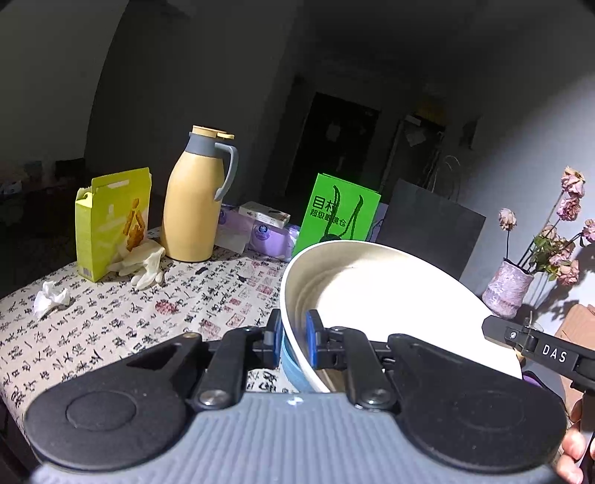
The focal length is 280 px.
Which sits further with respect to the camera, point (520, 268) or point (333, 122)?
point (333, 122)

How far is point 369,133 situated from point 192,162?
4.60 m

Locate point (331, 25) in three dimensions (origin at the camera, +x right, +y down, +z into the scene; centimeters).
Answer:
(46.3, -284.3, 270.4)

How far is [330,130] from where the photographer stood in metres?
4.58

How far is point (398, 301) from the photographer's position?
226 millimetres

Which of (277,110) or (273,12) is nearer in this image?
(273,12)

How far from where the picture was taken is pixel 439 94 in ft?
10.04

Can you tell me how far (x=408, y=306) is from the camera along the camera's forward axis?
0.22 metres

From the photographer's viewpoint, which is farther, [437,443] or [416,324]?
[416,324]

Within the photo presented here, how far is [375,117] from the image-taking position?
438.9 centimetres

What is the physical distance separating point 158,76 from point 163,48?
386mm

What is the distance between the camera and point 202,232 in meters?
0.64

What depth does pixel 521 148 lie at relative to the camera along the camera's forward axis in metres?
1.21

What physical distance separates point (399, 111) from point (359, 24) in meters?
1.90

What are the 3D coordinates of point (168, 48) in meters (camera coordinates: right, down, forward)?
(-1.534, -2.398, 2.455)

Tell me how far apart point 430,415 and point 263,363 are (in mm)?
67

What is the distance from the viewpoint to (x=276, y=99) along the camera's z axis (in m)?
2.93

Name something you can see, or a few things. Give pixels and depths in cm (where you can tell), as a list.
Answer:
- yellow thermos jug [195, 201]: 59.1 cm
- yellow box [111, 220]: 45.9 cm
- blue underside [296, 368]
